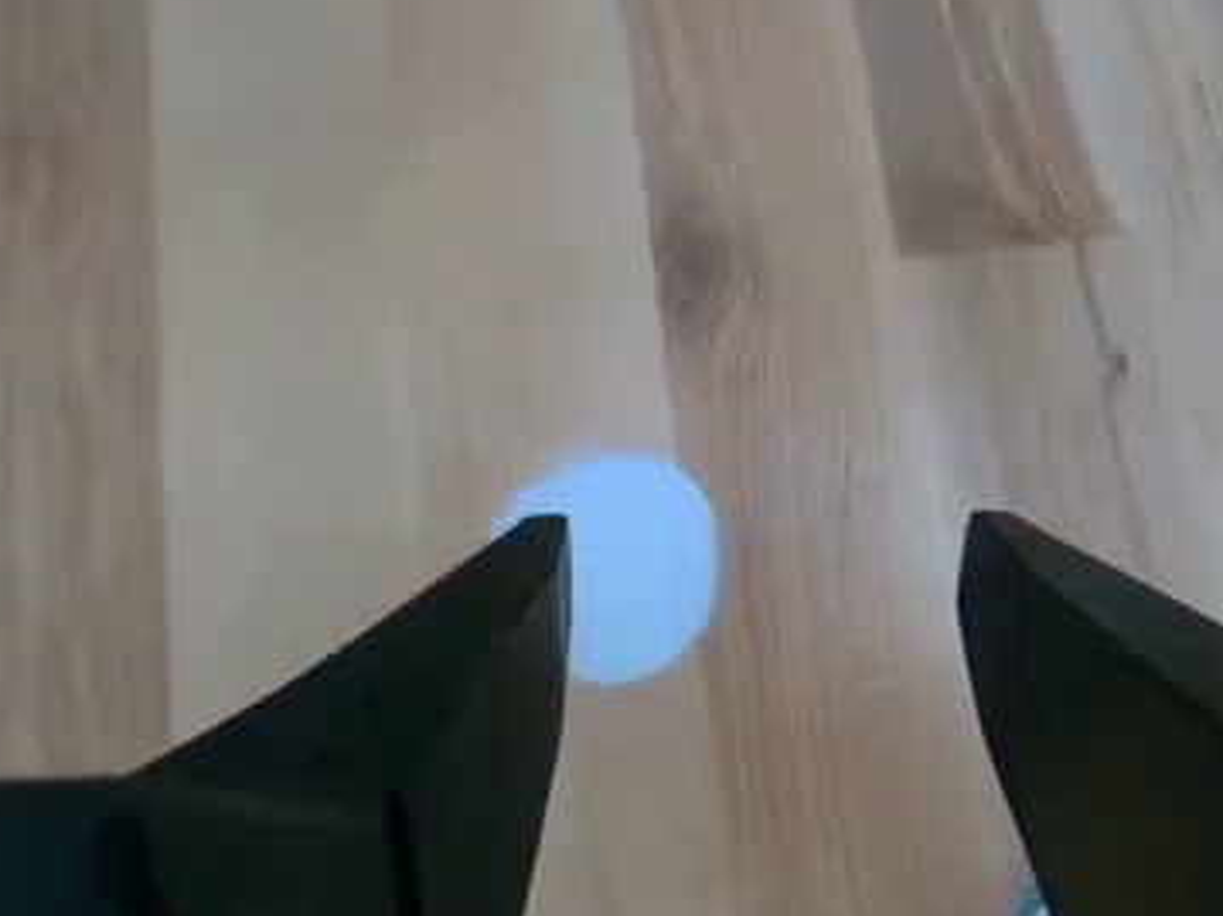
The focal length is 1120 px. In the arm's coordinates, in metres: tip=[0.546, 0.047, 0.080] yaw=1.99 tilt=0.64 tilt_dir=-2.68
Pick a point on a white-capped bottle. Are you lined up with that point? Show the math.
White-capped bottle: at (601, 566)
Spot straight below the gripper: (743, 620)
Error right in the picture ≈ -0.019 m
Error up in the picture ≈ 0.002 m
Picture right, in the arm's axes = (cos(yaw), sin(yaw)) = (cos(1.99), sin(1.99)) = (-0.407, 0.913)
Picture up, in the arm's axes = (-sin(yaw), cos(yaw)) = (-0.913, -0.407)
Move = error right × picture right + error up × picture up = -0.019 × (-0.407, 0.913) + 0.002 × (-0.913, -0.407) = (0.006, -0.018) m
New position = tip + move = (0.546, 0.047) + (0.006, -0.018) = (0.552, 0.029) m
Distance to move = √(0.006² + (-0.018)²) = 0.019 m
Lined up (within 0.02 m)? 0.019 < 0.02, so yes
